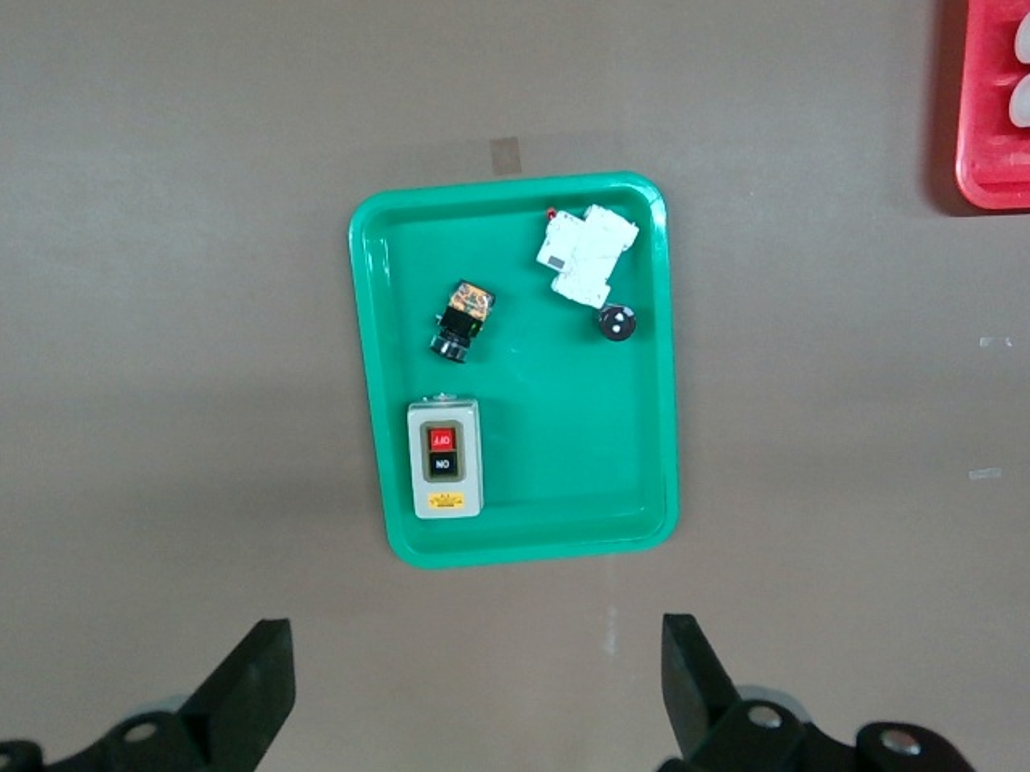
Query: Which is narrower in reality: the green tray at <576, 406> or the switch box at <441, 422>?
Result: The switch box
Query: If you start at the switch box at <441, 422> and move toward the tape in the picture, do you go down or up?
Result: Up
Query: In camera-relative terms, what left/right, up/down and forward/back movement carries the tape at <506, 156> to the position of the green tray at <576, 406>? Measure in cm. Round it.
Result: 6 cm to the right, 21 cm down, 4 cm forward
